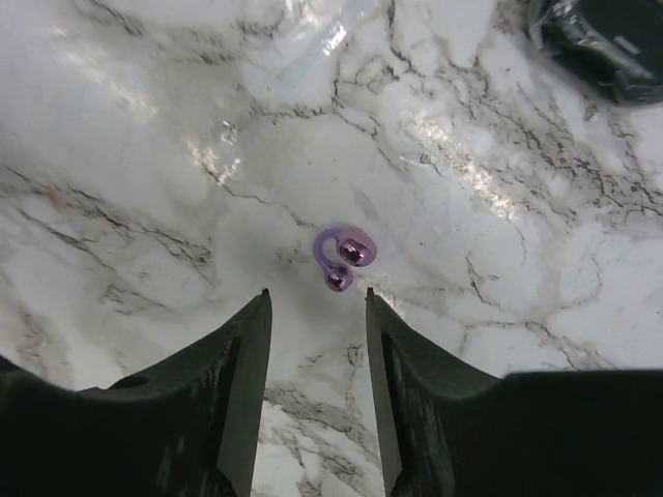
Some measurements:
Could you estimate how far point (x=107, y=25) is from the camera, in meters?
0.152
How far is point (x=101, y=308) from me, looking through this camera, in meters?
0.195
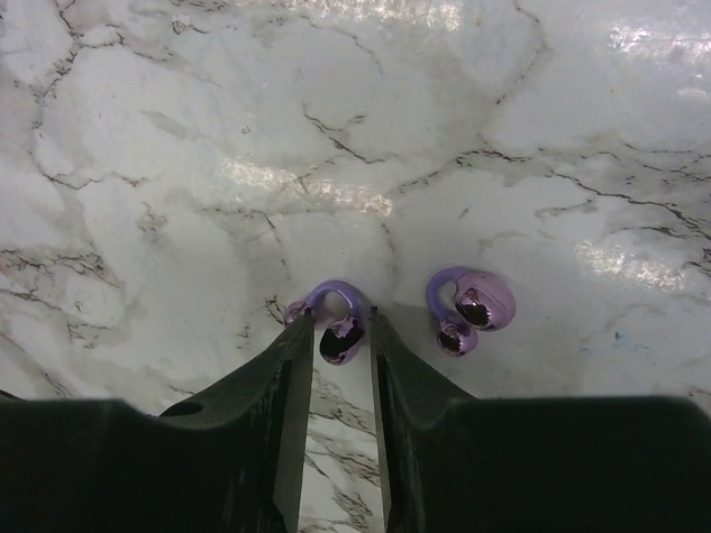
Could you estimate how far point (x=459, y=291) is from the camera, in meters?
0.129
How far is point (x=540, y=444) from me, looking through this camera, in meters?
0.032
